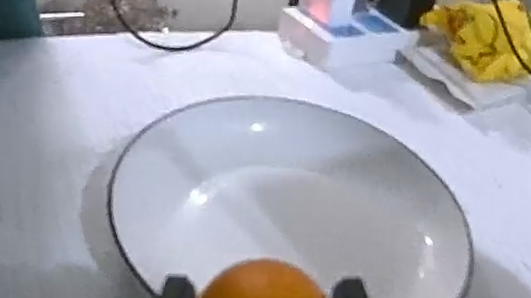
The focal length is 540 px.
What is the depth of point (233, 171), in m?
0.30
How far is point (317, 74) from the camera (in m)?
0.42
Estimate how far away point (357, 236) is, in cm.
27.6
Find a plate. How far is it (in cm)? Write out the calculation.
Location: (226, 182)
Endpoints: (112, 176), (470, 240)
Size in the image = sqrt((470 - 112)**2 + (240 - 176)**2) = 364 px
Physical size ~ 17.6 cm
Distance from the camera = focal length * physical size / size in the image = 540 * 17.6 / 364 = 26.1 cm
